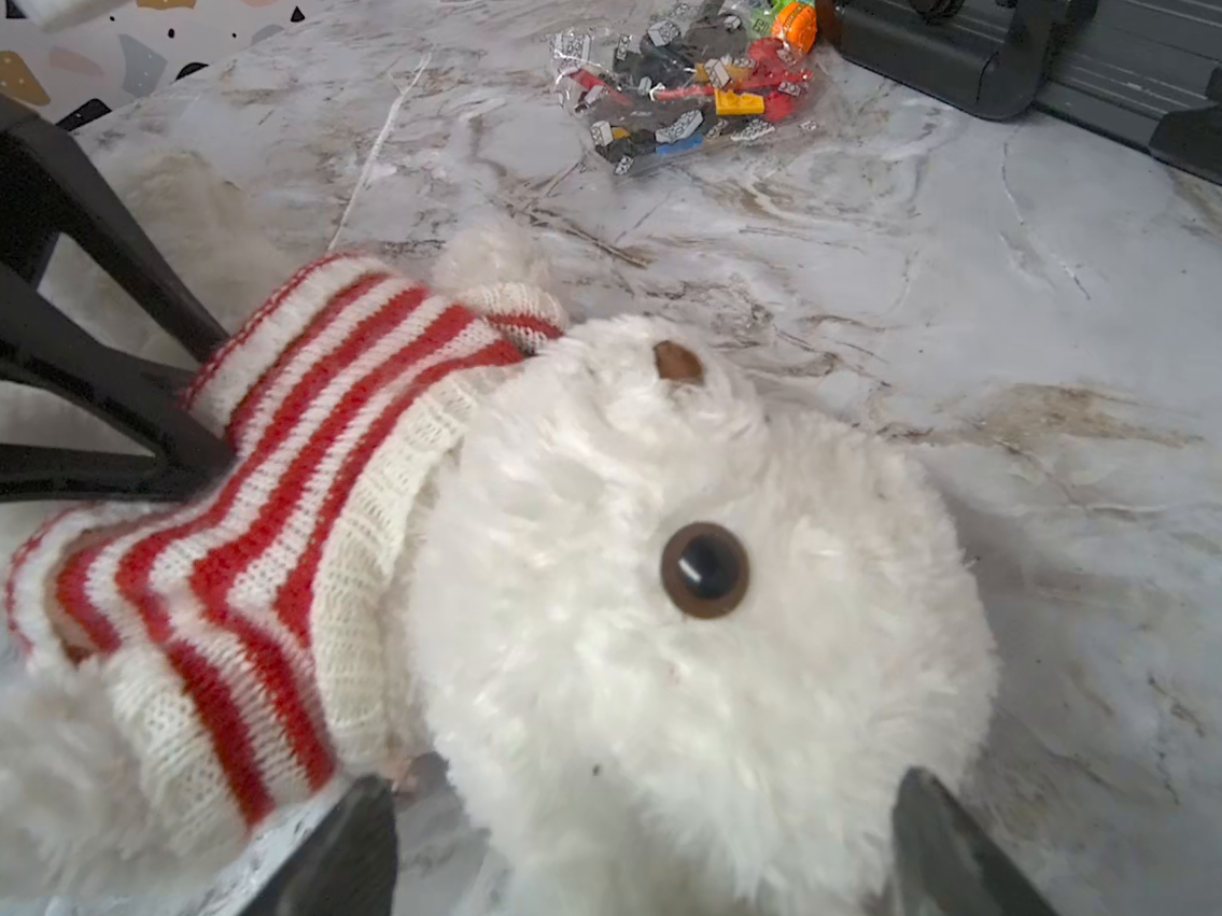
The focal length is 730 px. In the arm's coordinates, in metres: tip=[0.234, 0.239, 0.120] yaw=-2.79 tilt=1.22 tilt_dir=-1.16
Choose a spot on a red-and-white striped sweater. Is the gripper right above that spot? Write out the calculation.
Red-and-white striped sweater: at (220, 600)
Where the gripper would land: (664, 863)
Gap right in the picture ~ -0.092 m
Gap up in the picture ~ 0.048 m
Picture right, in the arm's axes = (cos(yaw), sin(yaw)) = (cos(-2.79), sin(-2.79)) = (-0.939, -0.344)
Picture up, in the arm's axes = (-sin(yaw), cos(yaw)) = (0.344, -0.939)
Move = gap right * picture right + gap up * picture up = -0.092 * (-0.939, -0.344) + 0.048 * (0.344, -0.939) = (0.103, -0.013) m
New position = tip + move = (0.234, 0.239) + (0.103, -0.013) = (0.337, 0.226) m
Distance to move = sqrt(0.103**2 + (-0.013)**2) = 0.104 m
Lined up (within 0.02 m)? 0.104 >= 0.02, so no
